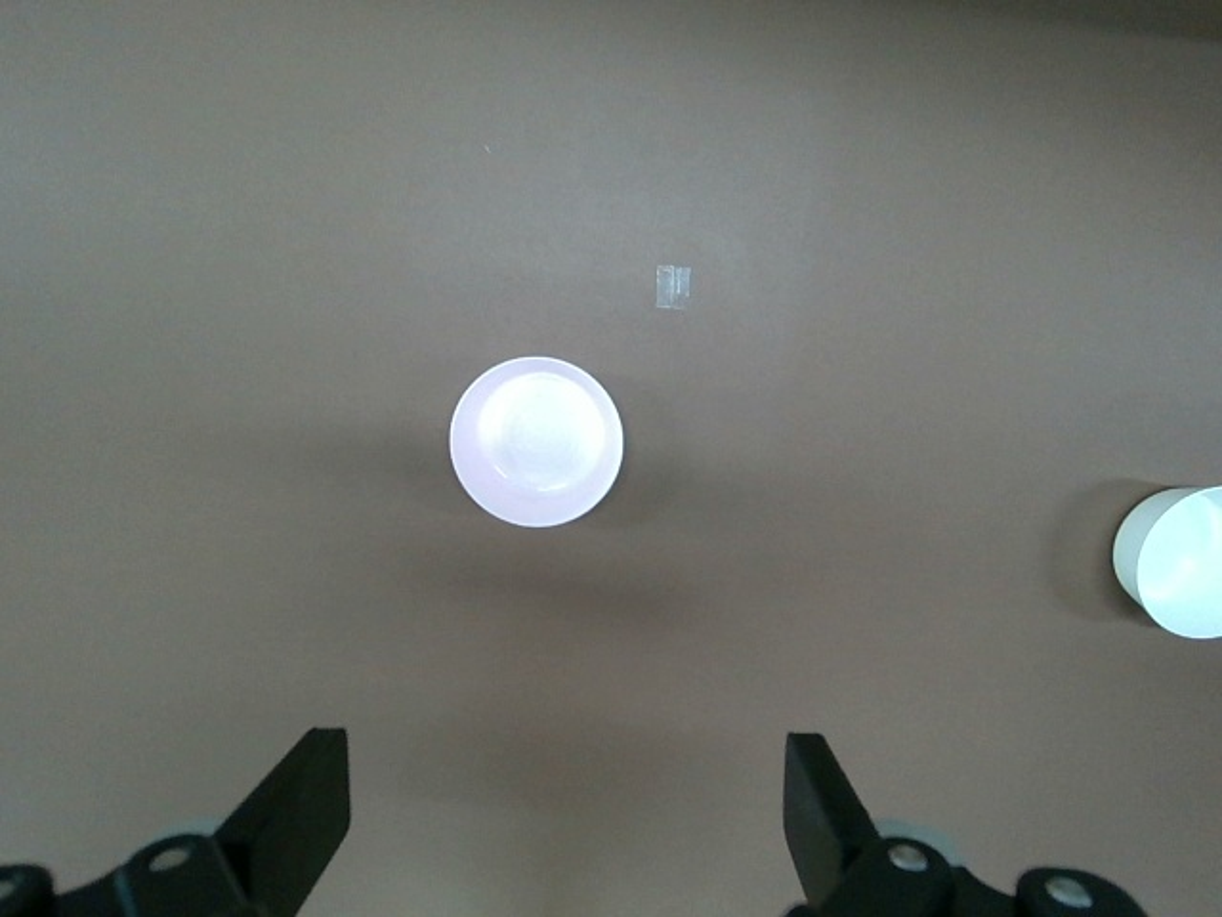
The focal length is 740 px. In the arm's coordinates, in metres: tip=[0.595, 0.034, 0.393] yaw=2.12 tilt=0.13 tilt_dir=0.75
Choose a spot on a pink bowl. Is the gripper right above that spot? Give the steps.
Pink bowl: pixel (535, 440)
Going straight down, the gripper lands at: (589, 435)
Offset right in the image ≈ -0.042 m
Offset up in the image ≈ -0.004 m
Image right, in the arm's axes = (cos(yaw), sin(yaw)) = (cos(2.12), sin(2.12)) = (-0.522, 0.853)
Image up, in the arm's axes = (-sin(yaw), cos(yaw)) = (-0.853, -0.522)
Move = offset right × image right + offset up × image up = -0.042 × (-0.522, 0.853) + (-0.004) × (-0.853, -0.522) = (0.025, -0.034) m
New position = tip + move = (0.595, 0.034) + (0.025, -0.034) = (0.620, 0.000) m
Length of the move = √(0.025² + (-0.034)²) = 0.042 m
Lined up (within 0.02 m)? 0.042 ≥ 0.02, so no
